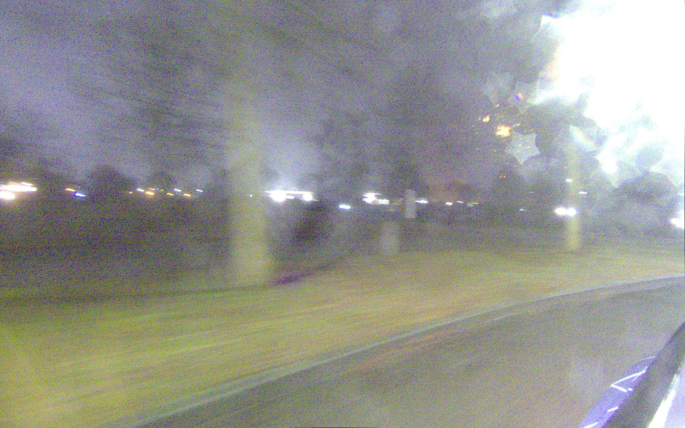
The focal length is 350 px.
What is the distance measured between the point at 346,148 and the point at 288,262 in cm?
3089

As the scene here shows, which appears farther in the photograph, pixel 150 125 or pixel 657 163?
pixel 657 163

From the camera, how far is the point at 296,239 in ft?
40.0

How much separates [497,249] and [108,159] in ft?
43.4

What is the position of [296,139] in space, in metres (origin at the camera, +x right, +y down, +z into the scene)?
(-0.95, -1.56, 8.16)

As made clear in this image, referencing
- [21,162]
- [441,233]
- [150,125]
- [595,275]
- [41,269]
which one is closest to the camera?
[41,269]

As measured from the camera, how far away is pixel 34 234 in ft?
33.6

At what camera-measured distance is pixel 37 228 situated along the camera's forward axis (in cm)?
1135

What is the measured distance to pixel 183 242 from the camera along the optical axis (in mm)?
10250

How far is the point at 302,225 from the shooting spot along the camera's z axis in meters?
16.0

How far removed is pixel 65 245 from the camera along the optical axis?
8.98 m

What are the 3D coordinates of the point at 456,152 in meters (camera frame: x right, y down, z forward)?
(6.26, -2.93, 18.73)

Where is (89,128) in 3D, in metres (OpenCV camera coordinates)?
(-7.09, -2.23, 10.09)

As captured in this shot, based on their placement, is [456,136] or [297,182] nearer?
[456,136]

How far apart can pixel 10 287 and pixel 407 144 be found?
1663 centimetres

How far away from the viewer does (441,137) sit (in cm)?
1702

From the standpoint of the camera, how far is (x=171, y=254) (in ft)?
27.7

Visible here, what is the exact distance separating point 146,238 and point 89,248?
6.04 feet

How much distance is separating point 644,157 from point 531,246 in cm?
3271

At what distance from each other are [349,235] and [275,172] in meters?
8.63

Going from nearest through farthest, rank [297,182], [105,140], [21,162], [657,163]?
[105,140] < [21,162] < [657,163] < [297,182]

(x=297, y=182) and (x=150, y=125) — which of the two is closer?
(x=150, y=125)

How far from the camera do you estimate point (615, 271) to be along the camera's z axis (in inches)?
317
